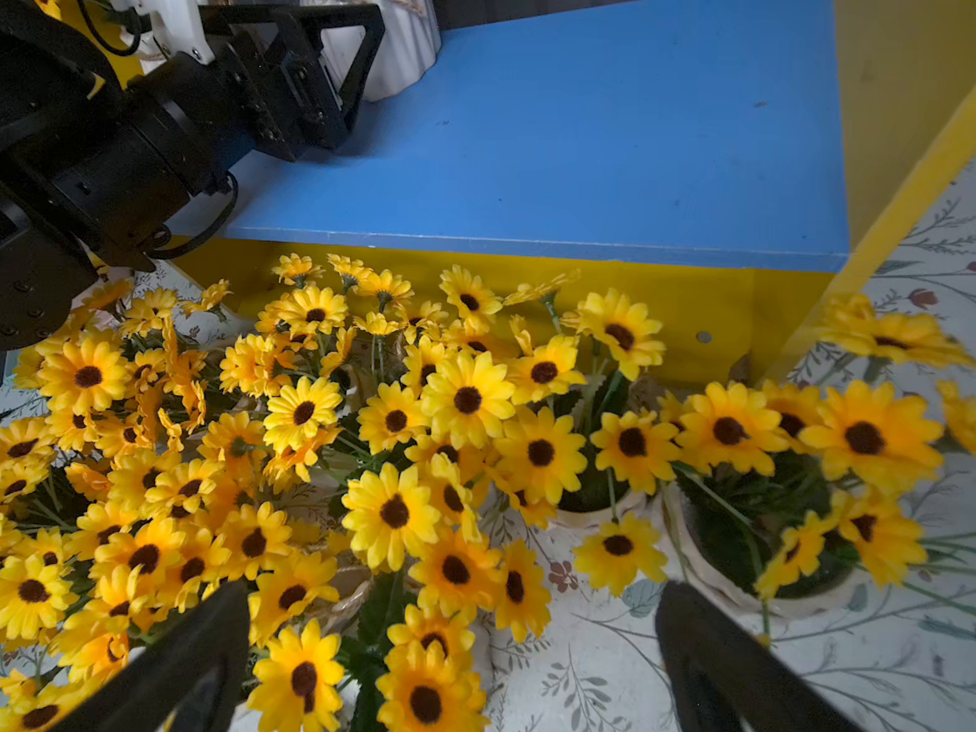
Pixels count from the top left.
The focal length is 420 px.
If the gripper moved a little to the right in this view, would it get closer to the sunflower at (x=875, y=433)?
Answer: Yes.
Would moving the gripper left in the camera's view bring it closer to the sunflower?
Answer: No.
